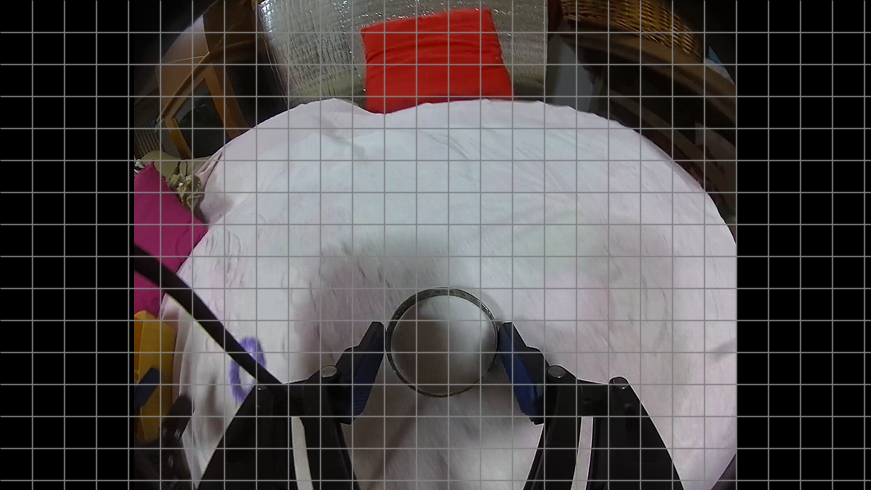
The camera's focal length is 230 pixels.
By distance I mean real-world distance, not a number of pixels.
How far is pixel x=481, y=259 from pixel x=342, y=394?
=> Approximately 114 millimetres.
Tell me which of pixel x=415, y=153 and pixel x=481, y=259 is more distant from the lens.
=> That's pixel x=415, y=153.
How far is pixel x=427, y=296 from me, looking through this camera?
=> 139 millimetres.
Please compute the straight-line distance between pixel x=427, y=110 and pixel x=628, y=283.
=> That's roughly 417 millimetres.
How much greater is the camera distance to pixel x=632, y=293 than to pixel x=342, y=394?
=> About 52 millimetres.
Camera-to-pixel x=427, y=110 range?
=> Looks like 364 millimetres.
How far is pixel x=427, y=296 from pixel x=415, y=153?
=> Straight line: 186 millimetres.
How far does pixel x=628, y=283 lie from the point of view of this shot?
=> That's 127 millimetres.
